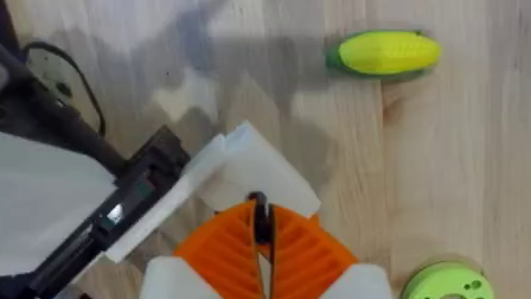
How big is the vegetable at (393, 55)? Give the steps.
Physical size ~ 9.1 cm
Opposite edges: (326, 55), (440, 55)
Size in the image = 440 - 326 = 114 px
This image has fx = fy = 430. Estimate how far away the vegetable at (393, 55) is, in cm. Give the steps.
Depth = focal length * physical size / size in the image = 430 * 9.1 / 114 = 34.3 cm
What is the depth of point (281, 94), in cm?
36.7
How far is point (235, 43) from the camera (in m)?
0.35
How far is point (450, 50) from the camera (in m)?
0.36
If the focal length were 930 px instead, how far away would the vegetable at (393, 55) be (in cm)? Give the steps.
Depth = focal length * physical size / size in the image = 930 * 9.1 / 114 = 74.2 cm
